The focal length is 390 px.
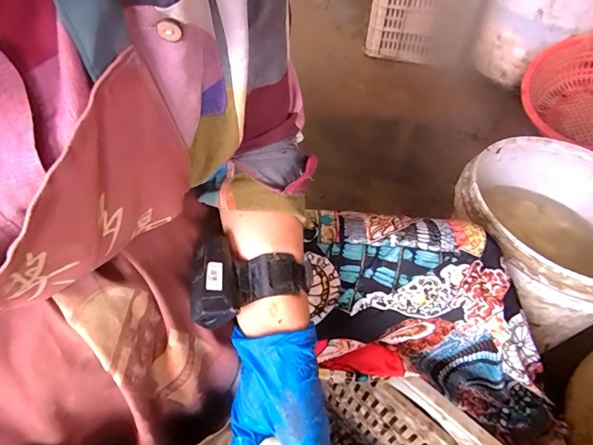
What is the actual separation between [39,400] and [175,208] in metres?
0.16

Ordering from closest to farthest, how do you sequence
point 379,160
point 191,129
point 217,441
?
point 191,129
point 217,441
point 379,160

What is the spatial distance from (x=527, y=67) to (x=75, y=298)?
5.006 feet

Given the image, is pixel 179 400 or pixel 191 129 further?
pixel 179 400

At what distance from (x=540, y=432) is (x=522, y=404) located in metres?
0.11

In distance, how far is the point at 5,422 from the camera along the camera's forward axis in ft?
0.88

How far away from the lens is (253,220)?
335 millimetres

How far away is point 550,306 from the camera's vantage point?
546mm

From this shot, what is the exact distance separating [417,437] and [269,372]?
315 millimetres

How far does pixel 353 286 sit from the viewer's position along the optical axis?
415 mm

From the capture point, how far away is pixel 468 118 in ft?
4.41

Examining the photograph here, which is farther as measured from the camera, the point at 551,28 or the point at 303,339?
the point at 551,28

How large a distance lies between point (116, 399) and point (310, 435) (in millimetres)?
151

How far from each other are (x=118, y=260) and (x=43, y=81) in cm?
14.9

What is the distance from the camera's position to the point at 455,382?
1.712ft

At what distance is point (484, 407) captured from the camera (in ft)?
1.77

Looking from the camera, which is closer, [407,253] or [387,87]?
[407,253]

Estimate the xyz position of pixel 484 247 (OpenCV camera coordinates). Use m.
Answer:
(0.207, 0.026, 0.426)

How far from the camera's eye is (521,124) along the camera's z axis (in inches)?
45.87

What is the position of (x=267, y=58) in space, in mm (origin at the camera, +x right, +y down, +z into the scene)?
(-20, -113, 256)

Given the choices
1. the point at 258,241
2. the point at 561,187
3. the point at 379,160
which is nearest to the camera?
the point at 258,241

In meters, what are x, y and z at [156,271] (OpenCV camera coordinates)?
(-0.107, 0.036, 0.304)

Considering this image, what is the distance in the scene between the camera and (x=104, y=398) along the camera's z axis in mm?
305
